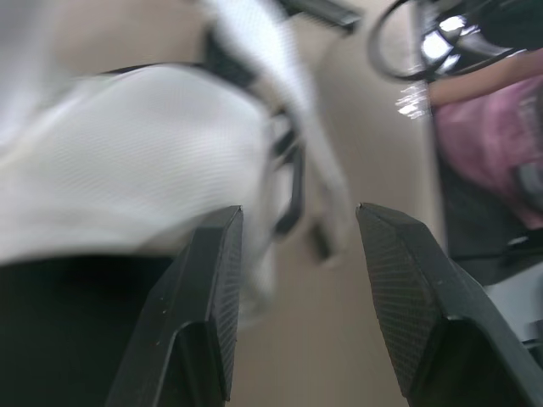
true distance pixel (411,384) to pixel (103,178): 3 inches
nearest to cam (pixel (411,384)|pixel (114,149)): pixel (411,384)
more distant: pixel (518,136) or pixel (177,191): pixel (518,136)
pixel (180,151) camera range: 4 inches
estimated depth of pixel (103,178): 4 inches
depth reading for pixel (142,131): 4 inches
